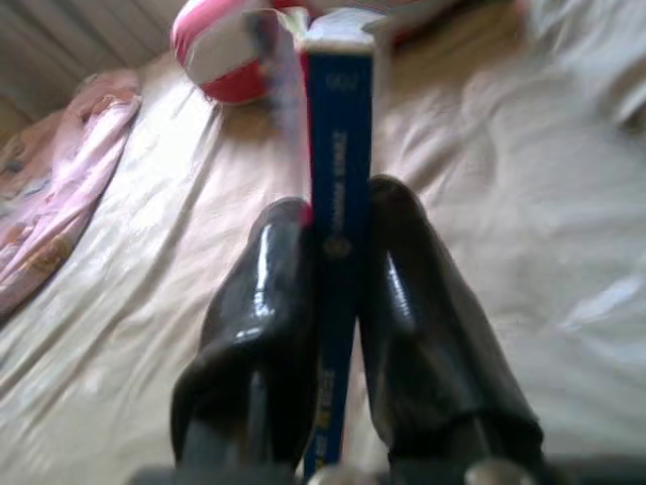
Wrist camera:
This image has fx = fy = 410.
Question: Looking at this photo, would you say point (543, 337) is nearer to the camera than the pink quilt @ (62, 193)? True or false?
Answer: true

Question: What's the additional depth of point (84, 131) compared with the book @ (338, 163), in mm? No need to be exact.
Answer: about 971 mm

Question: Next, the distance between the book @ (338, 163) and the pink quilt @ (62, 193). Answer in mm. No need to be exact.
Answer: about 902 mm

Question: Can you tell me which is farther away, point (594, 397) or point (70, 223)?
Answer: point (70, 223)

